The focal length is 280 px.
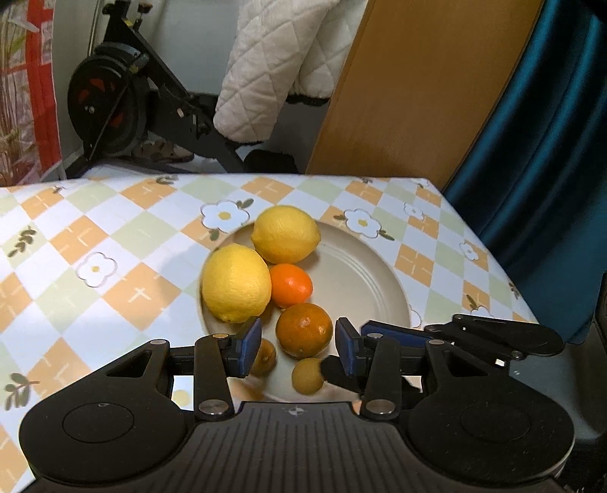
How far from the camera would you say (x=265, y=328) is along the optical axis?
23.5cm

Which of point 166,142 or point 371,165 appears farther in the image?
point 166,142

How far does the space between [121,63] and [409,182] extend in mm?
1008

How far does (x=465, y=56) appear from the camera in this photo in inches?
14.22

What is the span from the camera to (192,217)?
1.002 feet

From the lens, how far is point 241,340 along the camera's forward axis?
11.6cm

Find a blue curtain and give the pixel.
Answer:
(550, 152)

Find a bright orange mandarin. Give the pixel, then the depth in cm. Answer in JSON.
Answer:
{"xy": [290, 285], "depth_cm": 23.3}

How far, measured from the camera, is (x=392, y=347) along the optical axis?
0.325 ft

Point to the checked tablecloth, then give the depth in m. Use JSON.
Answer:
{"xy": [95, 243], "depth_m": 0.243}

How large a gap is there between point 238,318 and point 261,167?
1.02 meters

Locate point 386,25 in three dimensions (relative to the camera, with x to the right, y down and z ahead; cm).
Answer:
(15.9, -41.0, 35.8)

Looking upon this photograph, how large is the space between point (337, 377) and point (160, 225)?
0.24m

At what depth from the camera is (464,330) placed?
0.16 meters

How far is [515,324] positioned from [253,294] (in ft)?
0.63

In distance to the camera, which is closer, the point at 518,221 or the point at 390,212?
the point at 390,212

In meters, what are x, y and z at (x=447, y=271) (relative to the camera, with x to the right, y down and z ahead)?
(0.215, 0.021, 0.361)

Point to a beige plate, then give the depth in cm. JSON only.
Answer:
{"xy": [364, 281], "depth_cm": 29.9}

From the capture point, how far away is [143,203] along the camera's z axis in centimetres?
29.9

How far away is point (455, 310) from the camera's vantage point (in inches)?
12.42

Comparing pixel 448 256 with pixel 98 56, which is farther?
pixel 98 56

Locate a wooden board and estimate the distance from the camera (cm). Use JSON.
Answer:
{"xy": [417, 95], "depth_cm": 44.7}
